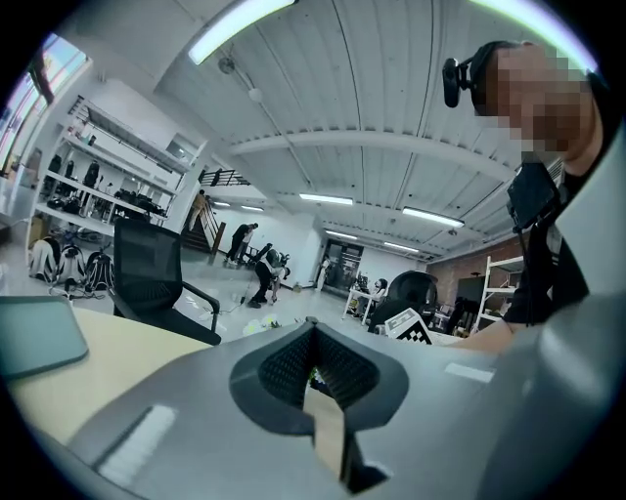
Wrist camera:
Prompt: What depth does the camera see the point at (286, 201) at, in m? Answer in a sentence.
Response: That's 4.21 m.

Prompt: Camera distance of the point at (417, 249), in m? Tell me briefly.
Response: Approximately 4.15 m.

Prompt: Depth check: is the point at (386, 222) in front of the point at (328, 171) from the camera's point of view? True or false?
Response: false

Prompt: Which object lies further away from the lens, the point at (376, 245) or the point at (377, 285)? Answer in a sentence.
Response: The point at (376, 245) sits farther back.

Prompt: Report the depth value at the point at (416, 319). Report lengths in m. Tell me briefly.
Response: Roughly 0.21 m from the viewpoint.

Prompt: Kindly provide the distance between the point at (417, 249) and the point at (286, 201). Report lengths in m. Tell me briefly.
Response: ~4.37 m

